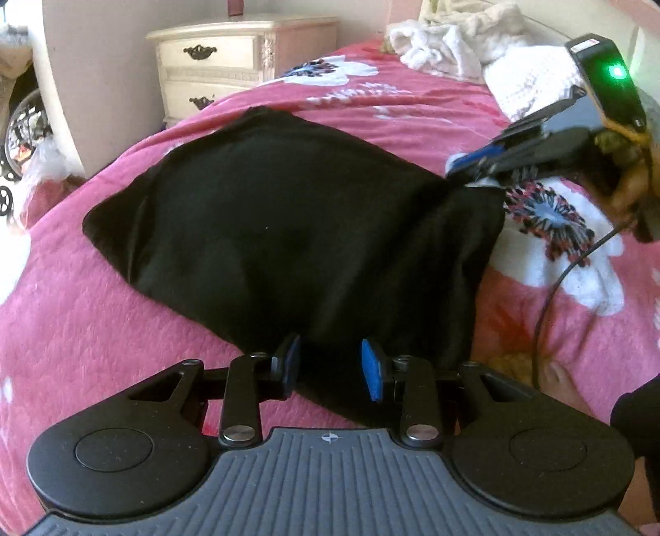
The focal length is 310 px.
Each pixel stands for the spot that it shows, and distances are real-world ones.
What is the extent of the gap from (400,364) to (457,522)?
0.227 ft

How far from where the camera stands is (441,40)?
478mm

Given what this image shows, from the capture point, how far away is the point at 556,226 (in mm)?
254

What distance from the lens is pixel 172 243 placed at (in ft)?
0.59

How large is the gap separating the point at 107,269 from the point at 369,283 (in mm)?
176

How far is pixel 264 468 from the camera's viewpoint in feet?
0.16

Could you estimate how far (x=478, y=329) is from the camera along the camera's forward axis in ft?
0.63

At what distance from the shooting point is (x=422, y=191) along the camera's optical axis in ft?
0.76

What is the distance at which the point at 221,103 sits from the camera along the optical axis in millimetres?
348

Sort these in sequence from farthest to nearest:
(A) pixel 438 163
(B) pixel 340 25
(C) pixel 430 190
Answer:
(B) pixel 340 25
(A) pixel 438 163
(C) pixel 430 190

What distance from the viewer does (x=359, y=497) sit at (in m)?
0.04

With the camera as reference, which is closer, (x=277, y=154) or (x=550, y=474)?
(x=550, y=474)

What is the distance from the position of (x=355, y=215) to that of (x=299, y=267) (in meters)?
0.06

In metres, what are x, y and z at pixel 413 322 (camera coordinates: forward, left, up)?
(0.169, -0.046, -0.028)

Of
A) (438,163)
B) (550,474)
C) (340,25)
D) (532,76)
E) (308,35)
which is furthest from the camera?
(340,25)

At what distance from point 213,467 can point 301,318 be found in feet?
0.38

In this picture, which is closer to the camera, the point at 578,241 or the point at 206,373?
the point at 206,373

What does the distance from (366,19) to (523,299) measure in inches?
39.90

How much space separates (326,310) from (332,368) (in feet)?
0.10

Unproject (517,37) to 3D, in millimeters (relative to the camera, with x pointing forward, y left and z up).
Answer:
(474, -443, 559)

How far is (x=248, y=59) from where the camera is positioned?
0.65 m

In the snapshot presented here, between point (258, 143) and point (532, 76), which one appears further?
point (532, 76)

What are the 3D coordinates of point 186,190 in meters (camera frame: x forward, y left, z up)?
(0.208, 0.107, 0.061)
